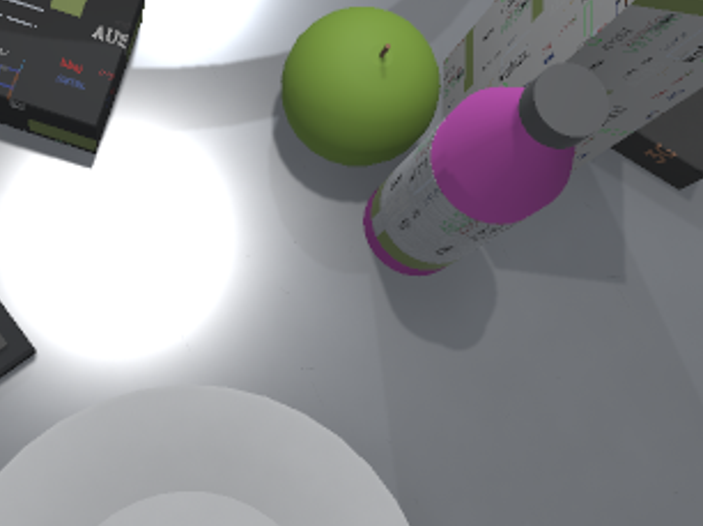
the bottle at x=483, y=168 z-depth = 39 cm
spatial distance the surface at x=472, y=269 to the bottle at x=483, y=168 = 15 cm
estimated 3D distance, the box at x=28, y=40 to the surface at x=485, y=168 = 23 cm
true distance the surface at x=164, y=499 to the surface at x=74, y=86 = 21 cm
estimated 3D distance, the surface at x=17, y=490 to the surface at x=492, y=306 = 27 cm
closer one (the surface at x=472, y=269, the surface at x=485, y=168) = The surface at x=485, y=168
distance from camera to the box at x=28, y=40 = 45 cm
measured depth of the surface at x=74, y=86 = 45 cm
